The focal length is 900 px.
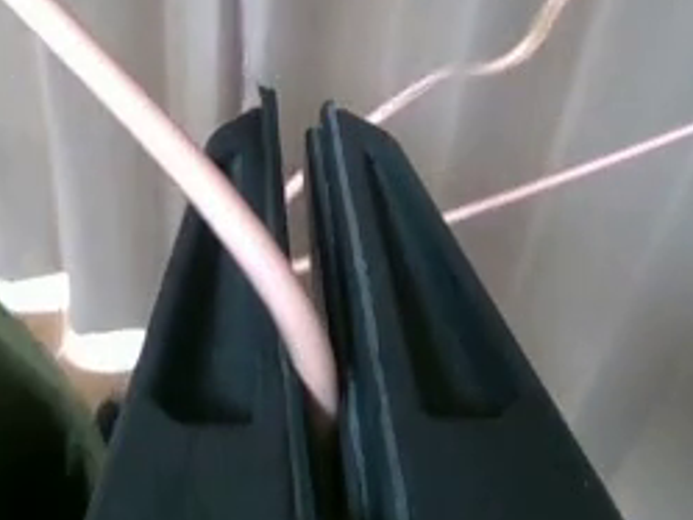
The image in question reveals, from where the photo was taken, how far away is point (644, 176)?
0.730 m

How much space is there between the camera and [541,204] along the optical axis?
2.558ft

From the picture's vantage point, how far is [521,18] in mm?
646

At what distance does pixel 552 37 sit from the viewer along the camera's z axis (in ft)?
2.142

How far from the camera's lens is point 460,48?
26.82 inches

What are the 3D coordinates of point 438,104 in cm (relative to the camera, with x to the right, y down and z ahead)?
(7.2, -12.3, 72.7)

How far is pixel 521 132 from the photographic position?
0.726 m

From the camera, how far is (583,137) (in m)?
0.716

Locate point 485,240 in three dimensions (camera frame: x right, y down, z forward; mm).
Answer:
(122, -18, 832)

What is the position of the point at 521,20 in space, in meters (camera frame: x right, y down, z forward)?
(0.123, -0.168, 0.648)

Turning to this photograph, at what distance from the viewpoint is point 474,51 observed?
0.680 m

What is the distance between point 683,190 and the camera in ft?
2.397
